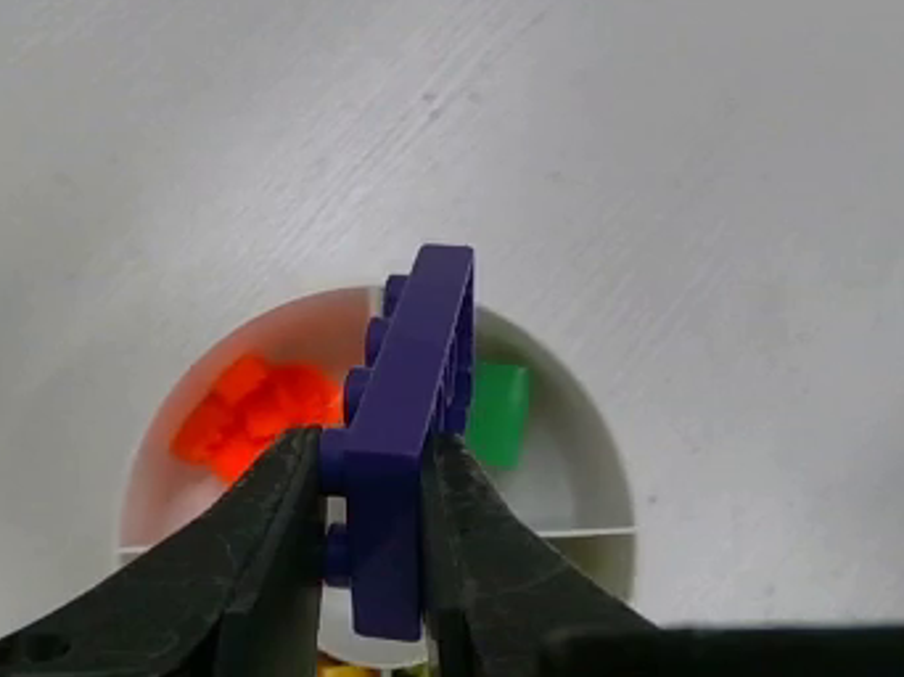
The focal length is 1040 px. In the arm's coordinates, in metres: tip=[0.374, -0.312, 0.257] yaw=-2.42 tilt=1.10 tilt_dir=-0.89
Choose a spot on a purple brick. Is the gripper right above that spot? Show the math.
Purple brick: pixel (408, 456)
Going straight down, the gripper lands at: (368, 450)
Error right in the image ~ 0.004 m
Error up in the image ~ -0.003 m
Image right, in the arm's axes = (cos(yaw), sin(yaw)) = (cos(-2.42), sin(-2.42)) = (-0.751, -0.661)
Image up, in the arm's axes = (-sin(yaw), cos(yaw)) = (0.661, -0.751)
Move = error right * image right + error up * image up = 0.004 * (-0.751, -0.661) + (-0.003) * (0.661, -0.751) = (-0.005, 0.000) m
New position = tip + move = (0.374, -0.312) + (-0.005, 0.000) = (0.369, -0.312) m
Length of the move = sqrt((-0.005)**2 + 0.000**2) = 0.005 m
Lined up (within 0.02 m)? 0.005 < 0.02, so yes
